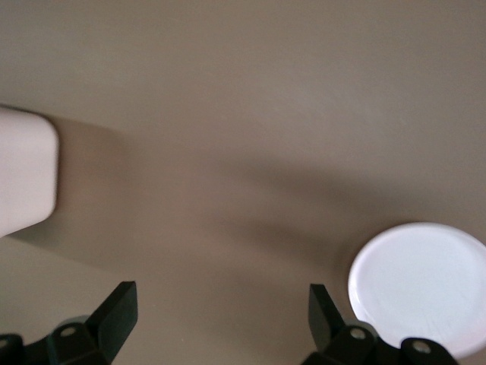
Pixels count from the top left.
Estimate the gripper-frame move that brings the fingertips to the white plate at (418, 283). right: 24.9 centimetres, down: 10.2 centimetres, forward: 22.0 centimetres
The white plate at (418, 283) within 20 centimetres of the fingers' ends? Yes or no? no
